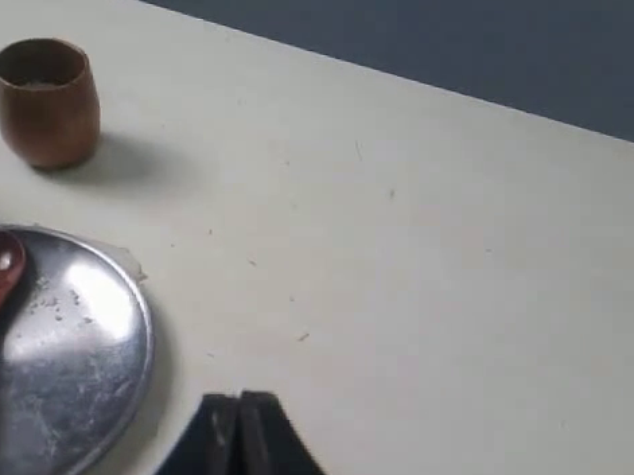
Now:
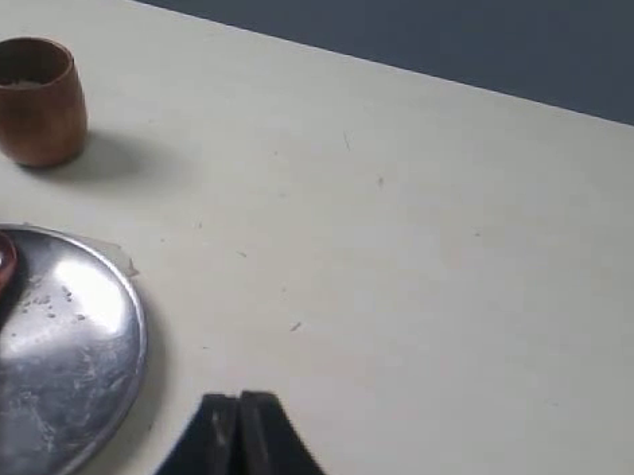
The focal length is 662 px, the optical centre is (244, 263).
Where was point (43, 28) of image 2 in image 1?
[59, 30]
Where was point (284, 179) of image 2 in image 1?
[296, 188]
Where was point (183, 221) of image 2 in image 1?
[193, 227]
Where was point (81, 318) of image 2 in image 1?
[88, 321]
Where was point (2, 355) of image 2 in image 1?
[7, 357]
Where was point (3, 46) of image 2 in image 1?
[19, 47]
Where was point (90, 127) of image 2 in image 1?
[103, 129]
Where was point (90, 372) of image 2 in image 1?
[96, 376]
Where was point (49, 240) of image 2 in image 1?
[58, 242]
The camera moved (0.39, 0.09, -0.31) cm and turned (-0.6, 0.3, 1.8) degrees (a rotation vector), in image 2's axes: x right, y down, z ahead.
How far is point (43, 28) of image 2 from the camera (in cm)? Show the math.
Same point in image 1: (59, 30)
Lens distortion: small
With the camera's turn undone = (59, 30) rotated by (0.6, -0.3, -1.8) degrees = (47, 28)
Disparity in x = 47 − 43 = 4 px, too small to triangulate
Depth by eye ≈ 65.5 cm
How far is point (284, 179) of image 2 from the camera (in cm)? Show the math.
Same point in image 1: (296, 188)
Lens distortion: small
With the camera's turn undone = (296, 188) rotated by (0.6, -0.3, -1.8) degrees = (290, 179)
Disparity in x = 290 − 284 = 6 px, too small to triangulate
Depth by eye ≈ 52.6 cm
